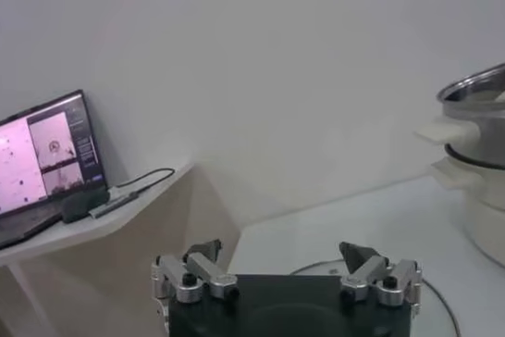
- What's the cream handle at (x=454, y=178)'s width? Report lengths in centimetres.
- I'd put it at 3.2 centimetres.
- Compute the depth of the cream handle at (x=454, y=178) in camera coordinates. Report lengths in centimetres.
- It's roughly 37.8 centimetres from the lens.
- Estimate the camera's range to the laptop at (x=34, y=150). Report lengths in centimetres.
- 75.4 centimetres from the camera.
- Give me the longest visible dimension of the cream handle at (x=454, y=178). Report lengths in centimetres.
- Somewhere around 7.1 centimetres.
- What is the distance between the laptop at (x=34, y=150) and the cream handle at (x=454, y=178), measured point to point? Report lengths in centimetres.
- About 90.4 centimetres apart.
